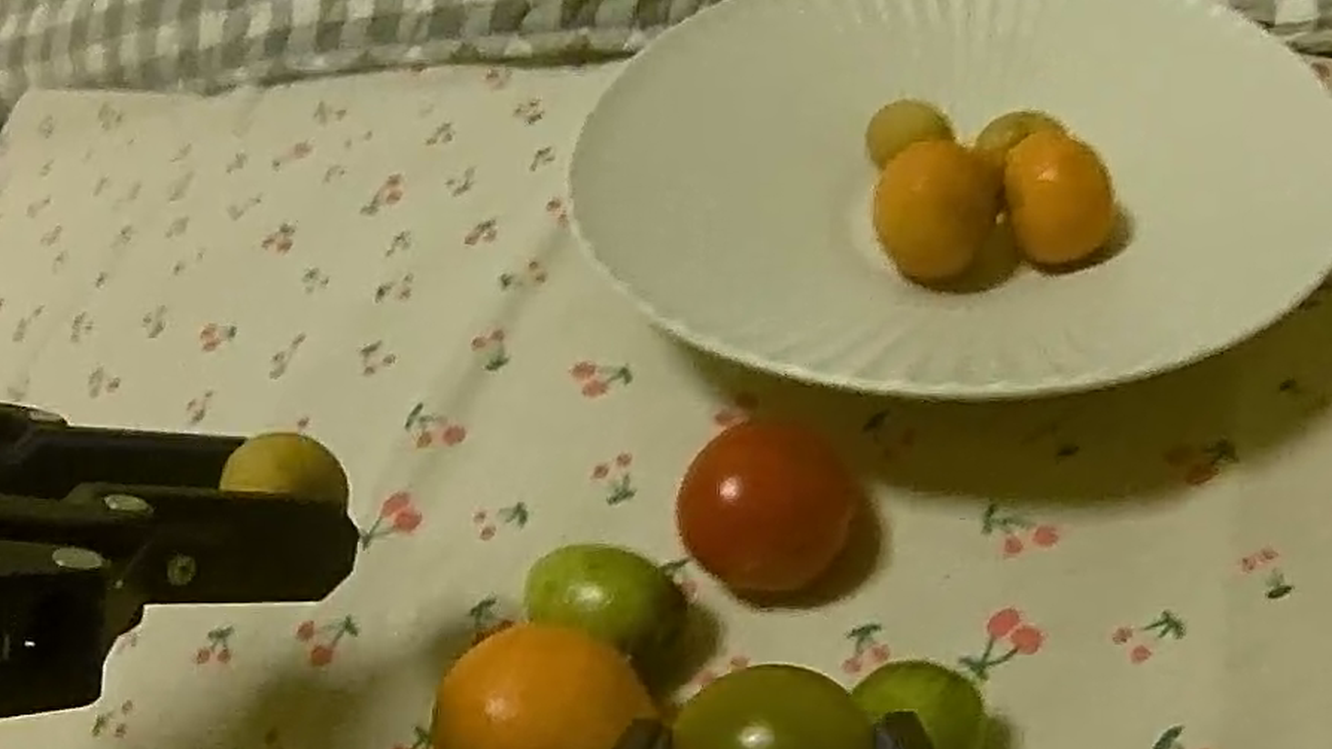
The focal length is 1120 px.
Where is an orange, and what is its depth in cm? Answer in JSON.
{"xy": [538, 706], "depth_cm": 19.2}
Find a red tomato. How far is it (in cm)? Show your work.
Position in the image: (771, 498)
Opposite edges: (705, 570), (830, 445)
Size in pixels = √((830 − 705)² + (570 − 445)²) = 177 px
Real size ≈ 3.7 cm
Depth = focal length × real size ÷ size in pixels = 1120 × 3.7 ÷ 177 = 23.4 cm
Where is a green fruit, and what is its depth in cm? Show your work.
Position in the image: (605, 591)
Opposite edges: (532, 566), (681, 625)
Size in pixels = √((681 − 532)² + (625 − 566)²) = 160 px
Real size ≈ 3.4 cm
Depth = focal length × real size ÷ size in pixels = 1120 × 3.4 ÷ 160 = 23.8 cm
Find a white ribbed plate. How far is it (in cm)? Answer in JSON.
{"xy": [720, 182], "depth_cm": 31.0}
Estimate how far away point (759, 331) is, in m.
0.249
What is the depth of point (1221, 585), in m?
0.224
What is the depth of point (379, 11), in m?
0.415
